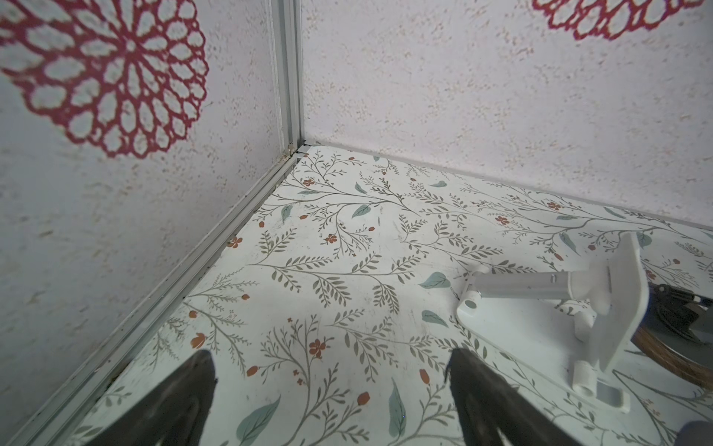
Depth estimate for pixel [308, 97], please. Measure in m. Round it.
~0.45m

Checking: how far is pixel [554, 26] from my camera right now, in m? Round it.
~0.30m

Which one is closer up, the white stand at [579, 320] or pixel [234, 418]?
pixel [234, 418]

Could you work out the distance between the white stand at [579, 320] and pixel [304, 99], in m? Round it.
~0.45m

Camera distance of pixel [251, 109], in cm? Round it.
~37cm

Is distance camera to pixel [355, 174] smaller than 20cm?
no

